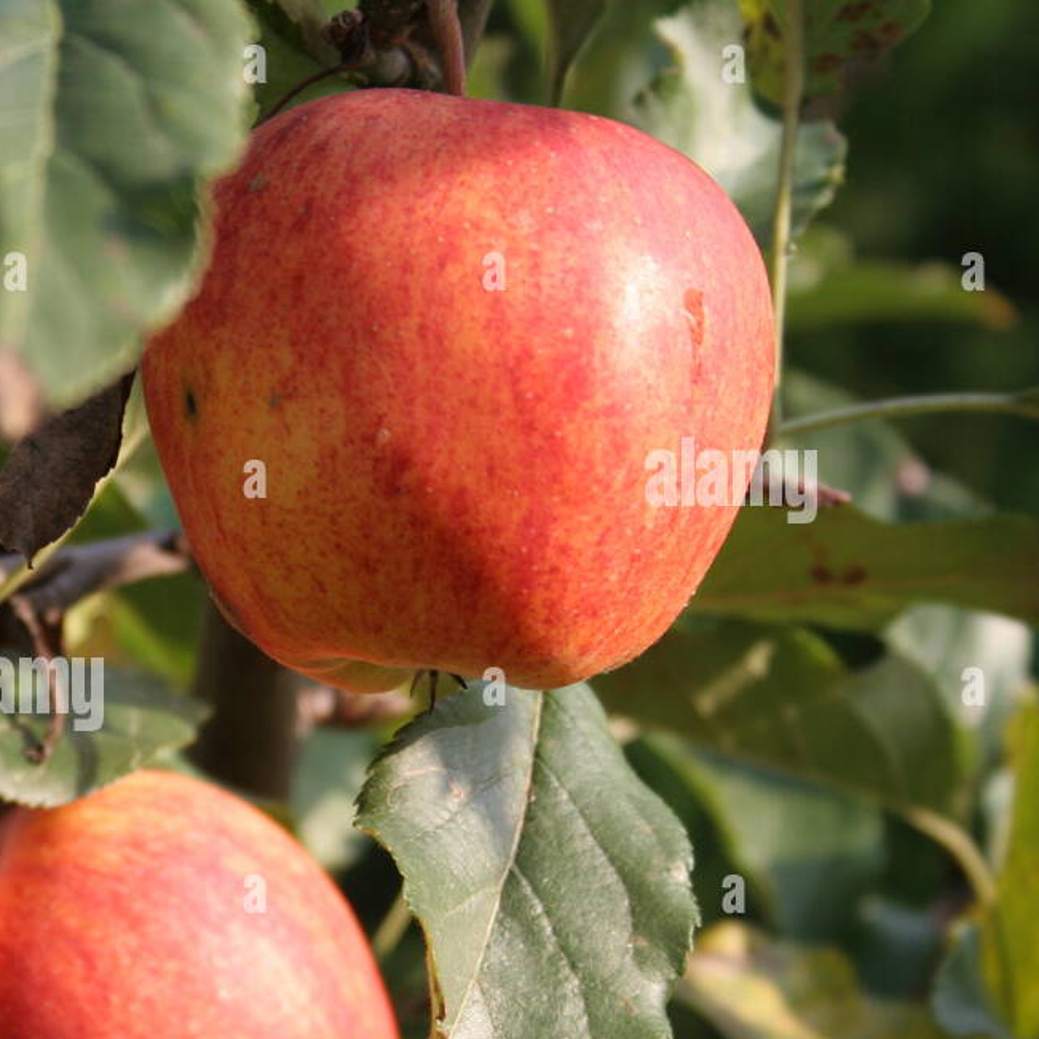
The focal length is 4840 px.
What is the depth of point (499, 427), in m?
0.530
